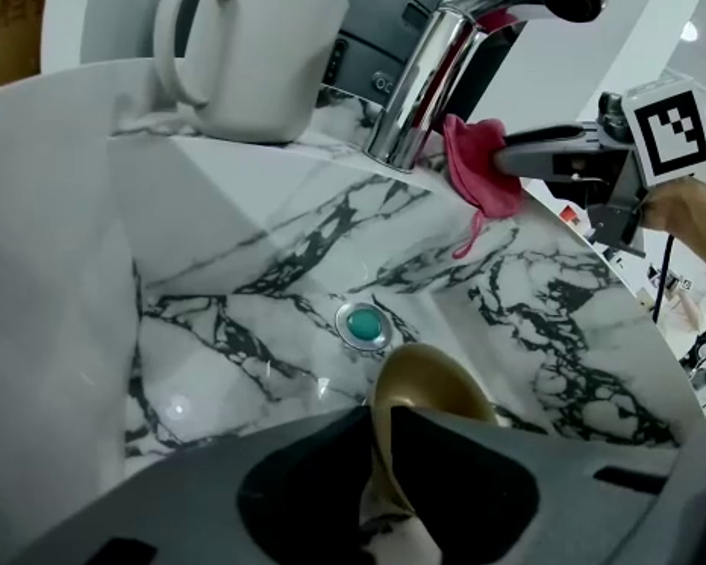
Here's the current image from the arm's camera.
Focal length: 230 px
**Question:** Find which of the spot at pixel <468, 303> and the spot at pixel <493, 191> lies farther from the camera.
**Answer:** spot at pixel <468, 303>

**Question:** Depth estimate for the spot at pixel <476, 150>, please. Use m. Digits only.
**Answer:** 0.194

**Question:** How far does the spot at pixel <238, 387> lie from the point of view of this shot (m)? Digits only.
**Answer:** 0.146

**Question:** Quick one: depth of the spot at pixel <579, 343> (m)? Digits only.
**Answer:** 0.178

**Question:** How far would I have to move to get from the spot at pixel <493, 191> to the spot at pixel <318, 165> in a straight line (m)? Digits only.
**Answer:** 0.176

**Question:** How far away does the spot at pixel <318, 165> sit from the point where this was shot (m)? Digits only.
**Answer:** 0.139

**Question:** Could you work out the distance between the spot at pixel <468, 303> and the spot at pixel <476, 150> (m)? Digits only.
**Answer:** 0.213

